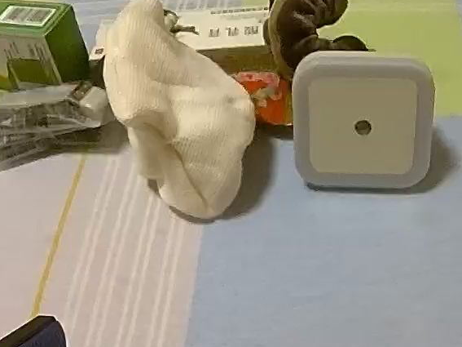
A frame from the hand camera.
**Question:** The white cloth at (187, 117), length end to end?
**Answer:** About 8.9 centimeters, I think.

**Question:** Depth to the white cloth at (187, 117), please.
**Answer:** Roughly 27.3 centimeters.

